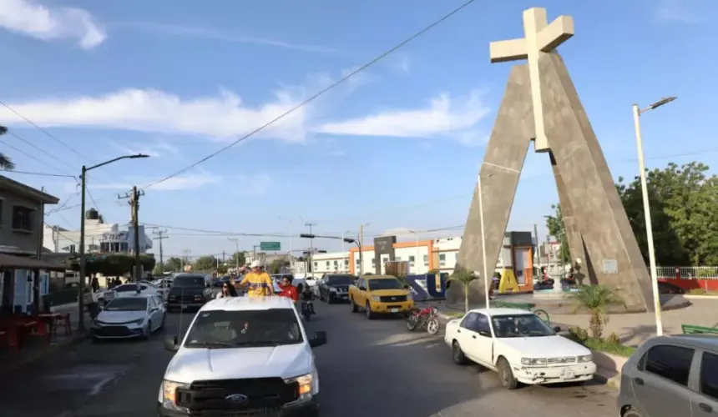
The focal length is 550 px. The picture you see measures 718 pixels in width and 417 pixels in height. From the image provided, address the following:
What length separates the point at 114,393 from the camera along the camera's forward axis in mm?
9953

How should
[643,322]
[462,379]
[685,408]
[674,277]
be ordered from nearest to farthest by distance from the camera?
[685,408]
[462,379]
[643,322]
[674,277]

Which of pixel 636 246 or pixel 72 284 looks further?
pixel 72 284

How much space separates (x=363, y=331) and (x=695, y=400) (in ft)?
48.5

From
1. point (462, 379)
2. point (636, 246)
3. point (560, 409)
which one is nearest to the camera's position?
point (560, 409)

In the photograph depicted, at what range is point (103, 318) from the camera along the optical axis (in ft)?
58.4

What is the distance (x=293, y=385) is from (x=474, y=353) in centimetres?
665

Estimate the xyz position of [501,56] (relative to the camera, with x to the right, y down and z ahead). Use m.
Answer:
(6.88, -7.36, 26.77)

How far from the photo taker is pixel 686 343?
5.73 meters

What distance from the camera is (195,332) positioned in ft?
25.2

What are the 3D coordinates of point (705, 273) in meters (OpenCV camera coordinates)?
(22.00, 4.16, 35.12)

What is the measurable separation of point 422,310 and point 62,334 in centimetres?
1271

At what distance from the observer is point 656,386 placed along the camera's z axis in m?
5.91

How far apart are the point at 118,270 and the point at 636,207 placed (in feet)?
164

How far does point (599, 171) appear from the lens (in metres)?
23.8

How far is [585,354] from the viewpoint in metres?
9.94

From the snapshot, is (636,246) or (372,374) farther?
(636,246)

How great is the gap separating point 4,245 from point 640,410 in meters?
27.1

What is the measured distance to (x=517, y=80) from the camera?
27141 millimetres

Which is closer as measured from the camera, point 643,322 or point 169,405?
point 169,405

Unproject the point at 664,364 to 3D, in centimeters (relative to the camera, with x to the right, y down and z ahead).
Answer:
(328, 168, 594)

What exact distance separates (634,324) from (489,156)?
11309mm

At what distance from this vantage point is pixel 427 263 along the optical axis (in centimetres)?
7700
